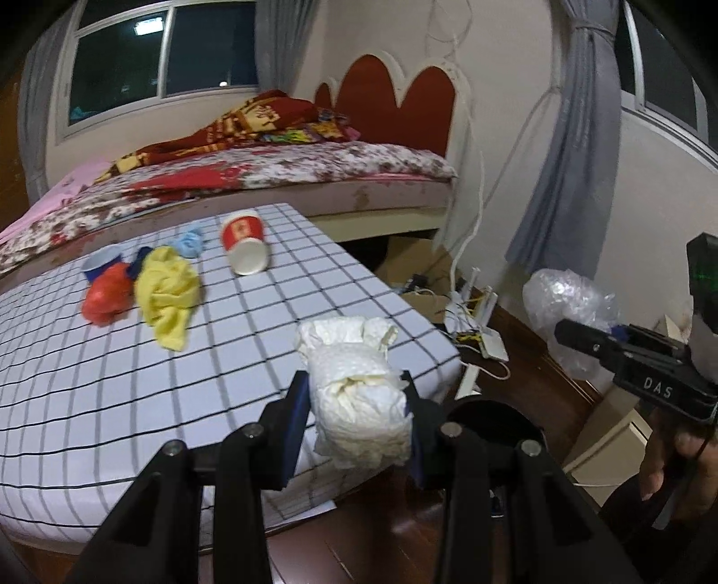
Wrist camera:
Camera-wise, point (561, 232) or the crumpled white paper wad at (359, 404), which is closer? Use a full sentence.
Answer:
Of the crumpled white paper wad at (359, 404) and point (561, 232), the one nearer the lens is the crumpled white paper wad at (359, 404).
Depth reading at the bed at (314, 170) in mm? Use a full sentence.
Answer:
The bed at (314, 170) appears at a camera distance of 671 millimetres.
Is the light blue wad at (190, 242) further back in the scene than the bin at (491, 415)? Yes or no?
Answer:
no
I want to know how far the tipped red paper cup at (244, 242) is from the camera. Measure in mm. Use a full sentence.
Answer:
From the viewpoint of this photo, the tipped red paper cup at (244, 242) is 313 millimetres away.
